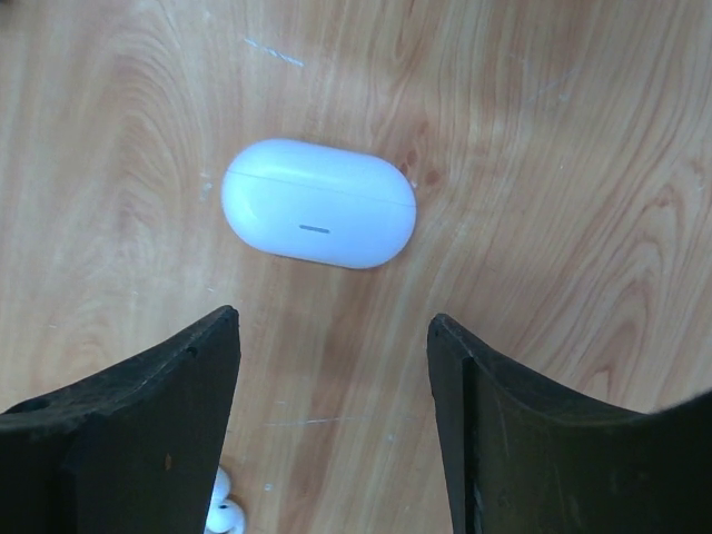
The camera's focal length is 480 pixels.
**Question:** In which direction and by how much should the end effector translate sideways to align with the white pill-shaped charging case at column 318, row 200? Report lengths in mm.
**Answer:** Left: 5 millimeters

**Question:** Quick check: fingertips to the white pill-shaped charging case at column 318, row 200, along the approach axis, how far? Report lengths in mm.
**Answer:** 35 millimeters

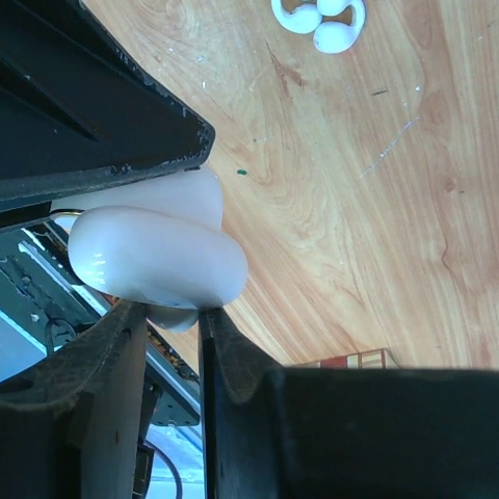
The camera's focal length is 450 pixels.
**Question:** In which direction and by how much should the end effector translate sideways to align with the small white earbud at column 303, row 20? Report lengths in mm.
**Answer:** Right: 56 millimeters

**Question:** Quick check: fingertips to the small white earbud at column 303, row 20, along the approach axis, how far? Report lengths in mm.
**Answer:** 124 millimeters

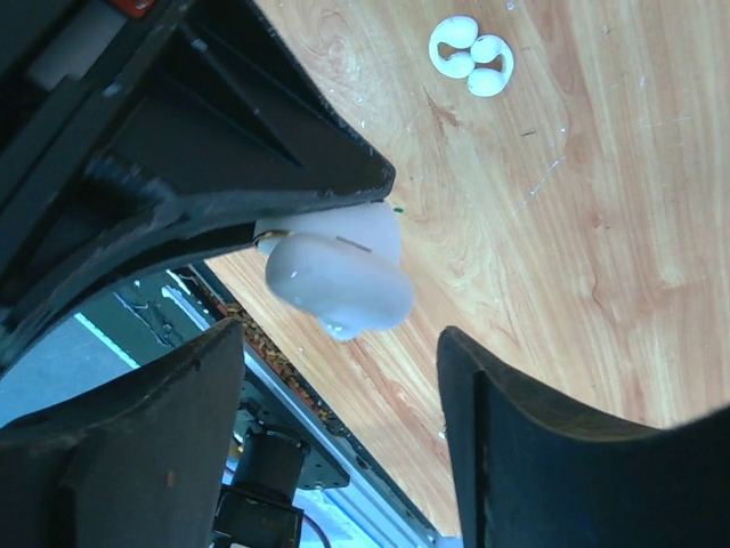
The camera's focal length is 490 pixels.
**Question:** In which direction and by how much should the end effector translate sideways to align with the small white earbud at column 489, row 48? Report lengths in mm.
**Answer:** Right: 67 millimeters

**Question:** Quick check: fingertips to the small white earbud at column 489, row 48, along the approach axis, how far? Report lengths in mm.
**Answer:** 146 millimeters

